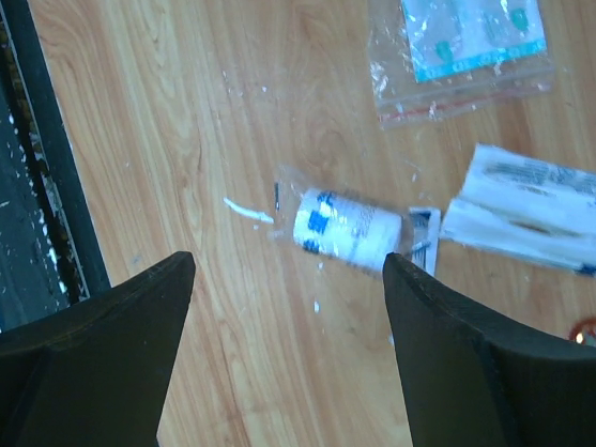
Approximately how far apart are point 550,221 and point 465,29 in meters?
0.109

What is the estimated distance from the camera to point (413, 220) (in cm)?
22.9

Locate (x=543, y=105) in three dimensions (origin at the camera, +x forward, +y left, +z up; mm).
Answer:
(210, -127, 61)

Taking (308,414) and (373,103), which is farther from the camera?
(308,414)

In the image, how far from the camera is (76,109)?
0.887 feet

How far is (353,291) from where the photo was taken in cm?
25.0

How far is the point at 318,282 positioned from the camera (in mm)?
254

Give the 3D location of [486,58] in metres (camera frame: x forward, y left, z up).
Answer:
(0.210, -0.098, 0.086)

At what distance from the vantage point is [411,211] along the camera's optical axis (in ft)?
0.755

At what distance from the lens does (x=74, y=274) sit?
30.0cm

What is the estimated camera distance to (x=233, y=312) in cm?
27.0

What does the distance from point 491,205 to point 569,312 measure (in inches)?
2.97

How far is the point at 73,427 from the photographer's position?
0.077 m

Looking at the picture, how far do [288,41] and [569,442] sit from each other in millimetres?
226

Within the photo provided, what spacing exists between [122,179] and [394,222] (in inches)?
6.94

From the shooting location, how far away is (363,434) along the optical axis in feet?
0.867

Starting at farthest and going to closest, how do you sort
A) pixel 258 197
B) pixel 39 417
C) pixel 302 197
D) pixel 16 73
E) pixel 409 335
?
pixel 16 73 > pixel 258 197 > pixel 302 197 > pixel 409 335 > pixel 39 417

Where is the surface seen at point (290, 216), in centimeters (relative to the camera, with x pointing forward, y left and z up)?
(22.9, 0.4, 0.4)

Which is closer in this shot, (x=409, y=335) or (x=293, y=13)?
(x=409, y=335)

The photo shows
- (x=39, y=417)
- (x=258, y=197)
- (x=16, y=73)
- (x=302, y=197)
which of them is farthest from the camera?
(x=16, y=73)

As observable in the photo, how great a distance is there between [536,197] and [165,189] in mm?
214

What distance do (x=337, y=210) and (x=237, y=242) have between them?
3.05 inches
